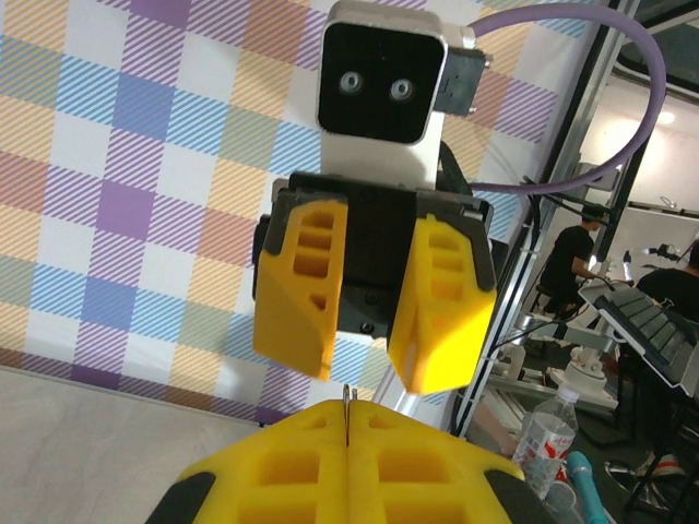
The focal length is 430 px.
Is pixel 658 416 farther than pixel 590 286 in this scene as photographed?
Yes

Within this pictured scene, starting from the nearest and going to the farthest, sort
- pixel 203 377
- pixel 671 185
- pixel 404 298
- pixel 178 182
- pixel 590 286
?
pixel 404 298
pixel 590 286
pixel 178 182
pixel 203 377
pixel 671 185

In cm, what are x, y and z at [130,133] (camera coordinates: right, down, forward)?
(-34.9, -21.3, 69.9)

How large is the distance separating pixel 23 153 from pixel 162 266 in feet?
0.931

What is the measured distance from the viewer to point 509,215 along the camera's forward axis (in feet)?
2.501

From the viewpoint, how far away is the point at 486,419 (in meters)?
0.928

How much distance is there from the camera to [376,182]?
0.573 feet

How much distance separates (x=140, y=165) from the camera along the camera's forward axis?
0.713m

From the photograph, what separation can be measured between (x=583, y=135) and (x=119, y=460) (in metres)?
0.874

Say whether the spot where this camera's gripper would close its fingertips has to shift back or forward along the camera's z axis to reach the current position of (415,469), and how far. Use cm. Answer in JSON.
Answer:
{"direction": "back", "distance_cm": 1.9}

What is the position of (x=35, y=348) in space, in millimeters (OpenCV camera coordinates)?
(-564, 157, 778)

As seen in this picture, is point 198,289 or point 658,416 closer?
point 198,289

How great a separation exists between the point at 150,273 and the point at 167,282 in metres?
0.033

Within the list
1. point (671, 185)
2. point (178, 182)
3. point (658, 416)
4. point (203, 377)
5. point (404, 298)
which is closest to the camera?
point (404, 298)

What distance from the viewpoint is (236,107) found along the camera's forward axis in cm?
69.7

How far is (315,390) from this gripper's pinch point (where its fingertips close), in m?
0.767

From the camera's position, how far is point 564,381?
127.5 cm

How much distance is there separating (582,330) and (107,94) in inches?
36.30

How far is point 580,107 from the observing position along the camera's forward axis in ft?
2.283

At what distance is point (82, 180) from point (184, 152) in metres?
0.178

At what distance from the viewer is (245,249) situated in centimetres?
75.8

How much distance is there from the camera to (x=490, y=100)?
28.23 inches

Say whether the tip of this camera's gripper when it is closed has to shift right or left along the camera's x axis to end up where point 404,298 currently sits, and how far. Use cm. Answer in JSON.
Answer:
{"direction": "right", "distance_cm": 2.0}

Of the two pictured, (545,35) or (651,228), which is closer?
(545,35)

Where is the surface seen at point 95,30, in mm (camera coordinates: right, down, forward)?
(-382, -360, 655)

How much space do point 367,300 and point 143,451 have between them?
1.930 ft

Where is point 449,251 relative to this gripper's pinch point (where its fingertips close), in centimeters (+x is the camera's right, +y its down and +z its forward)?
(3.4, -3.9, 4.9)
